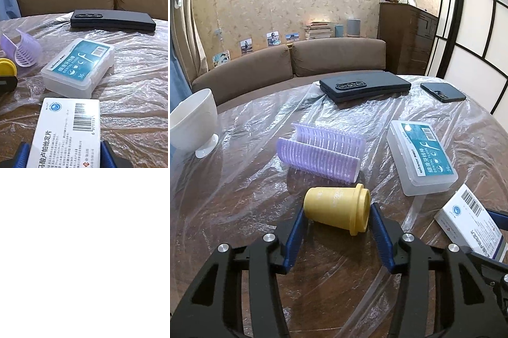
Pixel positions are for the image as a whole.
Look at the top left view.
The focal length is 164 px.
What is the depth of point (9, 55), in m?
0.211
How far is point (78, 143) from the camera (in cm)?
11.3
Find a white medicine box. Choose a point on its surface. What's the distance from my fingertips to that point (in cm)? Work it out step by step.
Where the fingertips would meet: at (66, 153), depth ≈ 12.9 cm
White medicine box: at (64, 153), depth ≈ 10.9 cm
Ahead = object depth - fingertip depth = 10.9 - 12.9 = -2.0 cm
Right of the fingertips ≈ -0.2 cm
Down from the fingertips ≈ -0.5 cm
Total distance = √(ahead² + right² + down²) = √((-2.0)² + (-0.2)² + (-0.5)²) = 2.1 cm
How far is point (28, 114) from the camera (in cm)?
16.3
